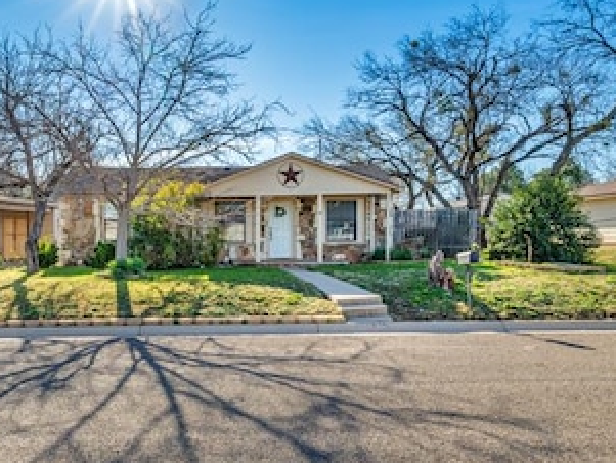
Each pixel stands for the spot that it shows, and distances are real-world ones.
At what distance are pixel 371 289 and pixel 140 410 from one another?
7.47 m

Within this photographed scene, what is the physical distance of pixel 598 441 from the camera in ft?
14.4

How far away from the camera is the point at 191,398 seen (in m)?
5.01

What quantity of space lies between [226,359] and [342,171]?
12.6m

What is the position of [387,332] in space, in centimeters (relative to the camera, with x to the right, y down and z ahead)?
(111, 153, 872)

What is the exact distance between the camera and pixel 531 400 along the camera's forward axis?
536 centimetres

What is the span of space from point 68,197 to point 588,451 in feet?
55.6

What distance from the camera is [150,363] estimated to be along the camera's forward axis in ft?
20.7

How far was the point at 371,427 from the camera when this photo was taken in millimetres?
4452

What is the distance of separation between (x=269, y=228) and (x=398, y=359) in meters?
12.2

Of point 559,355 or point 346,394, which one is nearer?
point 346,394

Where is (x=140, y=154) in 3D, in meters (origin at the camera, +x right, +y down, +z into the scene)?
(-4.21, -1.90, 13.36)

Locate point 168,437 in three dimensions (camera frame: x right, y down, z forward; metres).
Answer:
(-1.05, 1.54, 4.00)

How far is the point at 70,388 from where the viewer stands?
203 inches

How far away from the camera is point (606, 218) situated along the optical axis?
97.7 ft

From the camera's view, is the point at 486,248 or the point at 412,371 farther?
the point at 486,248

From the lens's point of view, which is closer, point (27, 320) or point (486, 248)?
point (27, 320)

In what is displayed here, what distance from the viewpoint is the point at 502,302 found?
1061cm

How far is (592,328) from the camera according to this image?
31.1 feet

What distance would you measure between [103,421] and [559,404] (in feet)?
12.8

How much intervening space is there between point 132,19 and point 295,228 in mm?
8581

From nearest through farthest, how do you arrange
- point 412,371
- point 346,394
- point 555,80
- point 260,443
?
point 260,443, point 346,394, point 412,371, point 555,80

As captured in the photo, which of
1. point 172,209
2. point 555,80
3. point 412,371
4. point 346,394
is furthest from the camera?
point 555,80
